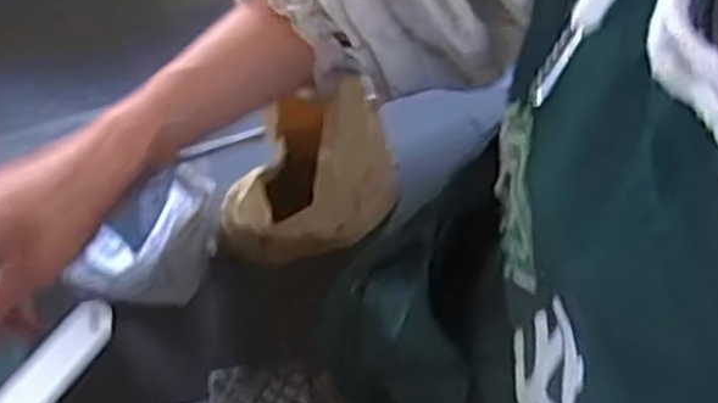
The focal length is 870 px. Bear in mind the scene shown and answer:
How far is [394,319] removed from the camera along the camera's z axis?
0.545 meters

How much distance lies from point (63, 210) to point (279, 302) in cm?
126.3

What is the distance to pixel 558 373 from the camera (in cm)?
32.9

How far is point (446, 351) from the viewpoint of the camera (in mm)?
491

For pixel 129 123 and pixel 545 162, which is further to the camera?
pixel 129 123

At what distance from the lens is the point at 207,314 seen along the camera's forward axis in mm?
1585

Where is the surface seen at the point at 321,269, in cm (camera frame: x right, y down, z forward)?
(-7.2, 13.0, 164.8)

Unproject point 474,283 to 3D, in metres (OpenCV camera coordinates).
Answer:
(0.064, 0.045, 0.483)

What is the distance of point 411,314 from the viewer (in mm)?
520

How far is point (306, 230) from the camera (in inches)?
45.92

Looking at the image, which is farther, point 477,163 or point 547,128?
point 477,163

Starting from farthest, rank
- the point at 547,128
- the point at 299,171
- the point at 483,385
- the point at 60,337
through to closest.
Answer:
the point at 299,171 → the point at 483,385 → the point at 60,337 → the point at 547,128

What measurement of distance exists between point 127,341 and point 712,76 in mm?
1428

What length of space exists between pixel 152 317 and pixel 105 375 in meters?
0.129

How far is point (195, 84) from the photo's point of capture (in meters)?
0.398

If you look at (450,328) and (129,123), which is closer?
(129,123)

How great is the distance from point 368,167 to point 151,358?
1.949 feet

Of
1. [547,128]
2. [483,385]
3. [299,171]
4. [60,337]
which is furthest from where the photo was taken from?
[299,171]

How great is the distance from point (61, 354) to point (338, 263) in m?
1.298

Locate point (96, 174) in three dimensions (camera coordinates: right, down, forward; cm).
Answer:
(-11.8, -1.2, 38.7)

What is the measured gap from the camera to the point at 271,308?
5.362ft

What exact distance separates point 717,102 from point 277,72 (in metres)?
0.256

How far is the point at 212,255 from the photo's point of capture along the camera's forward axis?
56.91 inches
